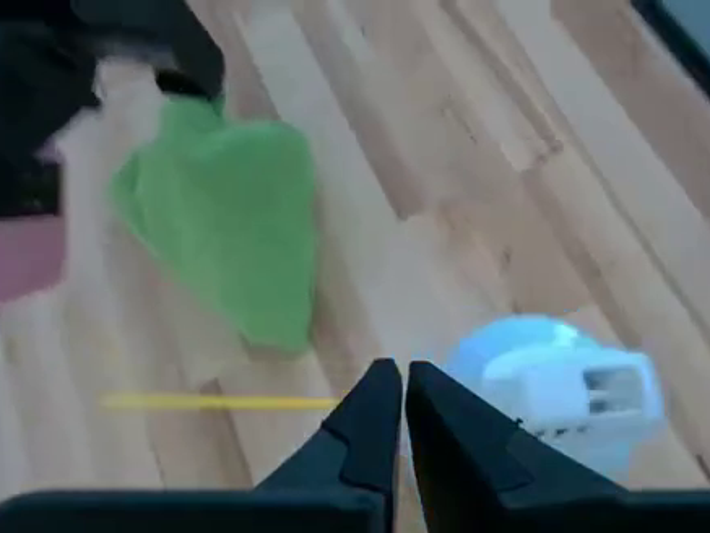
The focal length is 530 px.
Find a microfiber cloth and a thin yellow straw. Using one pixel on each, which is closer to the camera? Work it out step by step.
Microfiber cloth: at (213, 187), depth ≈ 32.6 cm
Thin yellow straw: at (119, 400), depth ≈ 36.8 cm
Depths: 32.6 < 36.8
Answer: microfiber cloth
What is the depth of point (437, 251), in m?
0.36
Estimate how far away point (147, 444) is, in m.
0.36
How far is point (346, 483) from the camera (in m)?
0.06
